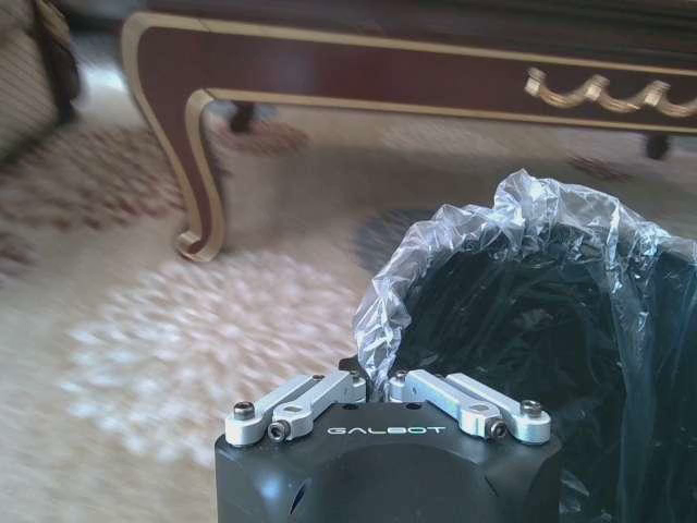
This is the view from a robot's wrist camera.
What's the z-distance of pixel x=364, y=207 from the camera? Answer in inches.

42.3

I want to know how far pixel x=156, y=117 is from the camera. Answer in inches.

26.0

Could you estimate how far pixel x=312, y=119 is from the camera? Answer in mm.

1577

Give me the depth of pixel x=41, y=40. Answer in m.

1.110

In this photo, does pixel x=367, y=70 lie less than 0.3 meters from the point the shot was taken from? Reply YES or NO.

NO

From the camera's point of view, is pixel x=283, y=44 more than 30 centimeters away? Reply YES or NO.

YES

